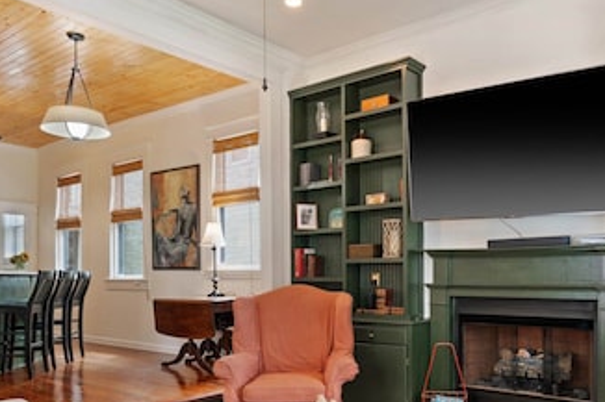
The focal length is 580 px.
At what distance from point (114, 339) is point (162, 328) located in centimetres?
240

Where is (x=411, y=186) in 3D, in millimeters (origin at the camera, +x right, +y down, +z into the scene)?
(808, -99, 4240)

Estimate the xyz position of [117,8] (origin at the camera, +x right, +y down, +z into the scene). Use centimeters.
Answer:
(-122, -127, 422)

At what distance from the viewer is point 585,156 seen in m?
3.48

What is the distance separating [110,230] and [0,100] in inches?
78.9

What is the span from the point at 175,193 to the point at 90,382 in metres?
2.84

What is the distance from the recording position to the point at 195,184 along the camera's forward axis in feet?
23.3

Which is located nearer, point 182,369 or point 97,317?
point 182,369

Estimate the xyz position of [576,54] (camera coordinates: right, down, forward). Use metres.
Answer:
(1.85, -0.97, 3.89)

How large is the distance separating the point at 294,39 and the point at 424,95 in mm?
1231

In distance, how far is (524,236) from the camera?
13.0ft

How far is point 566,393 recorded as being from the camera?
147 inches

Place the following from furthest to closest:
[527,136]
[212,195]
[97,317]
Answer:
1. [97,317]
2. [212,195]
3. [527,136]

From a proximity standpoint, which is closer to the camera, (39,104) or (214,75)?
(214,75)

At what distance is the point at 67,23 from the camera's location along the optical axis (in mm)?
5007

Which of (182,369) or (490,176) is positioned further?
(182,369)

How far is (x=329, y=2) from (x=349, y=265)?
2027mm

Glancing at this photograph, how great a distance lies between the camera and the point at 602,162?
3407 millimetres

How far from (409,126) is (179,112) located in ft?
12.8

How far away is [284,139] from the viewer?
535 centimetres

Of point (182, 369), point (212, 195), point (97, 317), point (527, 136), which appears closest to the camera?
point (527, 136)

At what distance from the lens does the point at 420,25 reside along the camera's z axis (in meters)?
4.70

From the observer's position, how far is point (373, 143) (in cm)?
486
